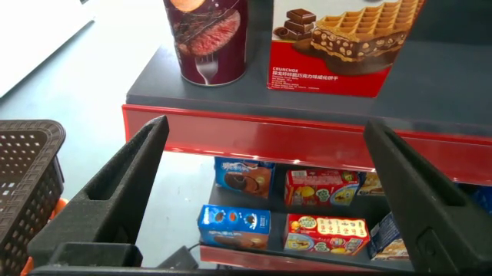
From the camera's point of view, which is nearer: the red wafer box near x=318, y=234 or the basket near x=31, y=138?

basket

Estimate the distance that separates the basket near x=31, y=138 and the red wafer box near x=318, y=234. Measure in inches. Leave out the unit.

18

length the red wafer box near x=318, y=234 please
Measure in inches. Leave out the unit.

6

